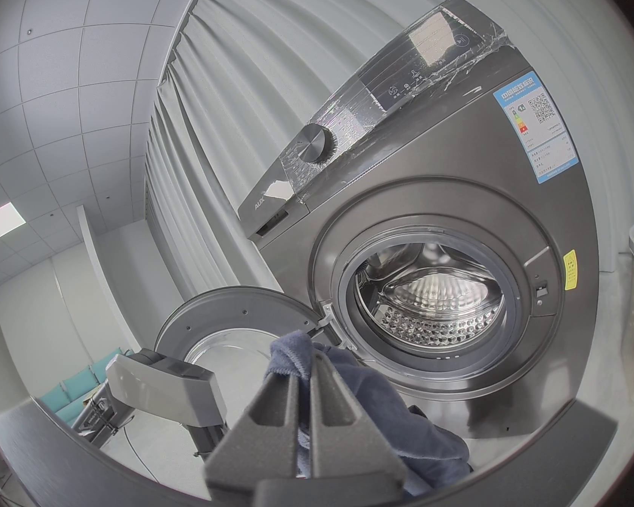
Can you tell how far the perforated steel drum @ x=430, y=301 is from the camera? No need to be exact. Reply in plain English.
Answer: In this image, the depth of the perforated steel drum @ x=430, y=301 is roughly 58 centimeters.
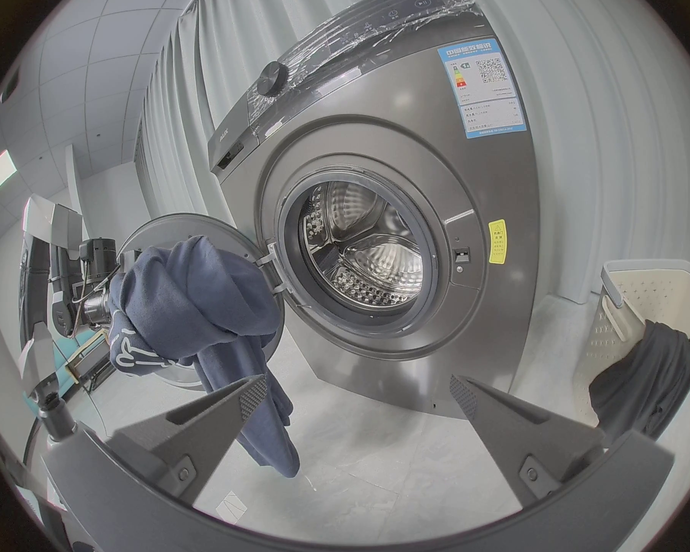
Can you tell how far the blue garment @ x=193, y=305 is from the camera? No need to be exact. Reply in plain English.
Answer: In this image, the depth of the blue garment @ x=193, y=305 is roughly 17 centimeters.
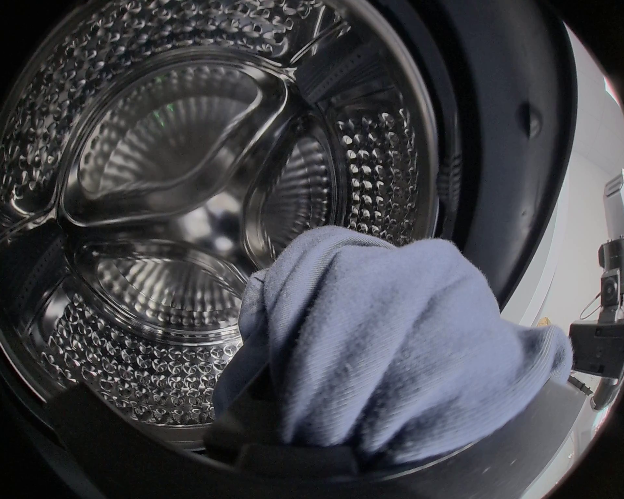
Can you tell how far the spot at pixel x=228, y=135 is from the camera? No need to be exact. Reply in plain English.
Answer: In this image, the depth of the spot at pixel x=228, y=135 is roughly 19 centimeters.
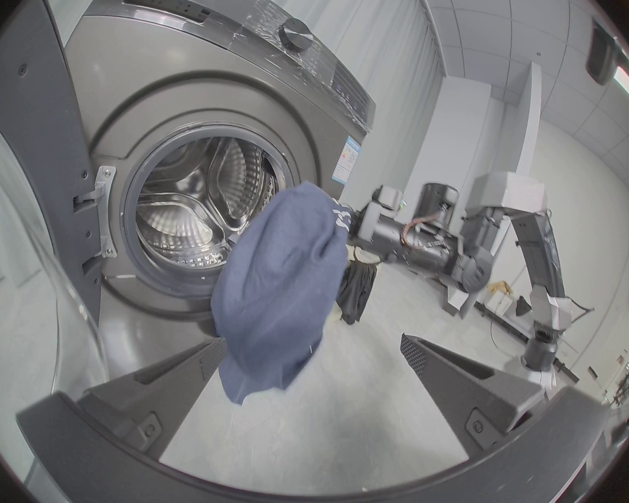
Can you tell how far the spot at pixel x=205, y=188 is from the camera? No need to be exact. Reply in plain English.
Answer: In this image, the depth of the spot at pixel x=205, y=188 is roughly 50 centimeters.
